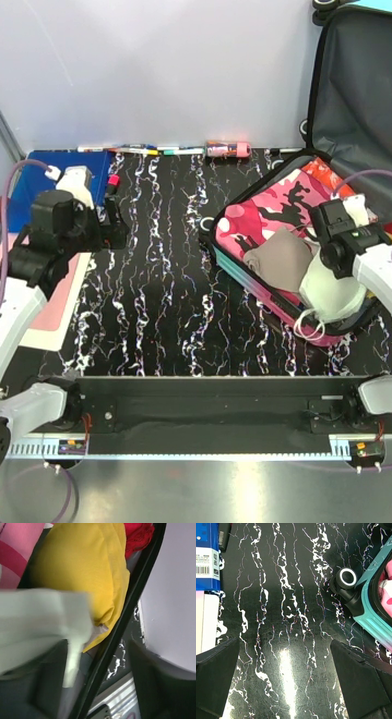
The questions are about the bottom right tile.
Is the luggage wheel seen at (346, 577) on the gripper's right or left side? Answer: right
